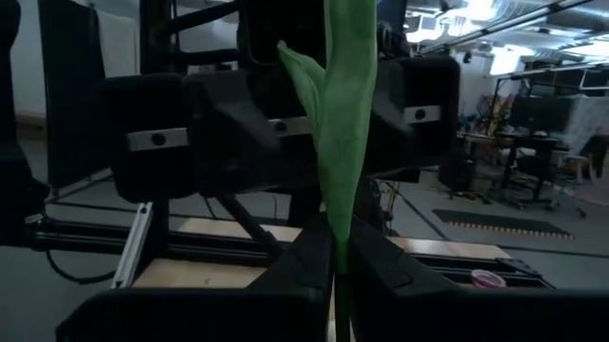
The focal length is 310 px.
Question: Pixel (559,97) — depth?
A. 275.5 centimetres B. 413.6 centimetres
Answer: B. 413.6 centimetres

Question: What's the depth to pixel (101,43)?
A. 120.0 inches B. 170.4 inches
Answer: A. 120.0 inches

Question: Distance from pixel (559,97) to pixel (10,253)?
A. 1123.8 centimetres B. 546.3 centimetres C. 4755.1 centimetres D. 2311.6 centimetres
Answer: B. 546.3 centimetres

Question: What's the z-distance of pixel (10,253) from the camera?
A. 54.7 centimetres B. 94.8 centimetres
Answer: A. 54.7 centimetres

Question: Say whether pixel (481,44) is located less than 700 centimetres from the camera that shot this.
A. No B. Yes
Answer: B. Yes

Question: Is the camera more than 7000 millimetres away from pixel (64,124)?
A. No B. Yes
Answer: A. No

